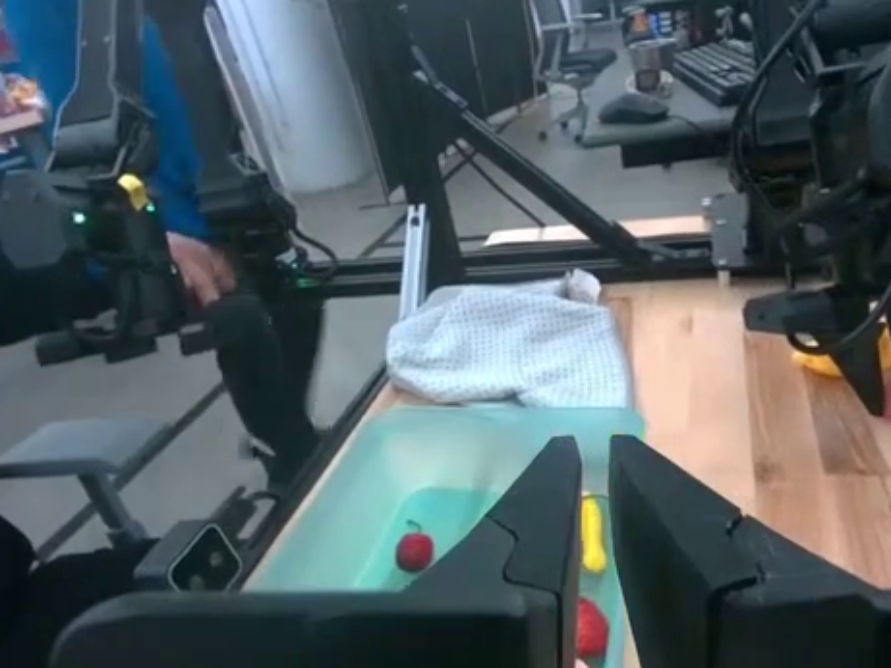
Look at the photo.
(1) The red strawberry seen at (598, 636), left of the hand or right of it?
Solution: right
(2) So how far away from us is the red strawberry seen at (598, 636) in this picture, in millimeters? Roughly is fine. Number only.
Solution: 327
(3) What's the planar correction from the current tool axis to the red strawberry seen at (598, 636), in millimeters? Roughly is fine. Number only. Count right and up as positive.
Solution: (23, -198)
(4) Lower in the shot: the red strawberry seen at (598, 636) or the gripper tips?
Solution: the red strawberry seen at (598, 636)
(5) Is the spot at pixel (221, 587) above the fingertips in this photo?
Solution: no
